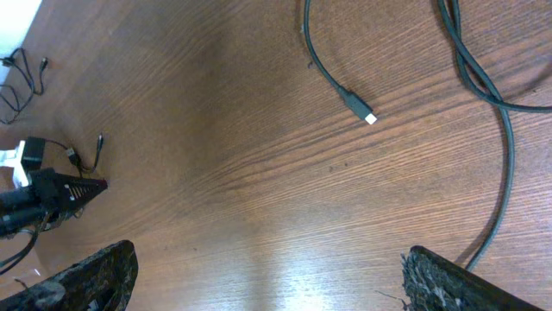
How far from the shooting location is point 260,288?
34.6 cm

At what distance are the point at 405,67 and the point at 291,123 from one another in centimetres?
11.0

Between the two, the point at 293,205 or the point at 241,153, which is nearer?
the point at 293,205

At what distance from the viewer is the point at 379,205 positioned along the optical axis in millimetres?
248

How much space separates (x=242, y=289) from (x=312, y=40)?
0.309 meters

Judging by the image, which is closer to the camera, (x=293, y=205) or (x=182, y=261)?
(x=293, y=205)

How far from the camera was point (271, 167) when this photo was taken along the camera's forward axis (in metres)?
0.299

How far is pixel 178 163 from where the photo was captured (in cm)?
37.5

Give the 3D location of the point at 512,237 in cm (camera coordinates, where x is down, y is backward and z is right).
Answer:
(6.0, -20.2, 17.5)

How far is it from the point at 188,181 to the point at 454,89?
30.9 centimetres

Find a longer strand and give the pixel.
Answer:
[510, 155]

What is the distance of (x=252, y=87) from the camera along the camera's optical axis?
11.40 inches

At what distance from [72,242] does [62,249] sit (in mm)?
70

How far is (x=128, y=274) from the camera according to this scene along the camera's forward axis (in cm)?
9.0

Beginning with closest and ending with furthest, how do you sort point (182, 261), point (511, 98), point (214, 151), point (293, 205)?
point (511, 98), point (293, 205), point (214, 151), point (182, 261)

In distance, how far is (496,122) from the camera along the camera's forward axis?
193 mm

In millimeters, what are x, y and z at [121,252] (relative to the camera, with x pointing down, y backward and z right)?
(30, -85, -47)

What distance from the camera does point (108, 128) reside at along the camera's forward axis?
444 millimetres
